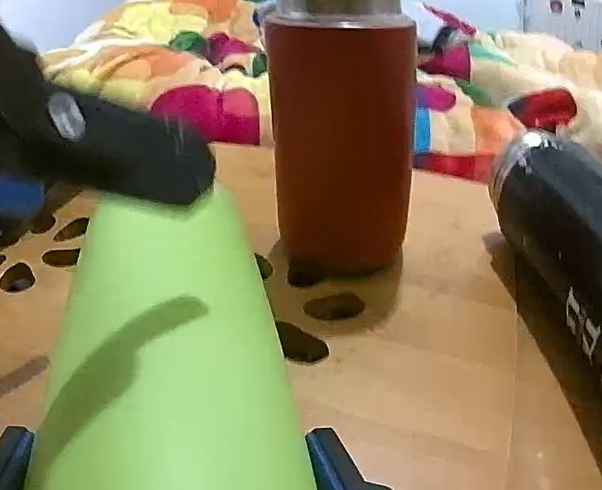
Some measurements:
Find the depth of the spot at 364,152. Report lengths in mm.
Approx. 191 mm.
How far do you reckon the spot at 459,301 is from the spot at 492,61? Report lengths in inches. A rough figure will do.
Approx. 24 in.
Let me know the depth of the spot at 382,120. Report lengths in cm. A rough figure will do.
Approx. 19 cm.
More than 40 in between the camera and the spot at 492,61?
No.
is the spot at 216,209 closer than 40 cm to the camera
Yes.
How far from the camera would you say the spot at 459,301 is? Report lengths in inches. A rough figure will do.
Approx. 8 in.
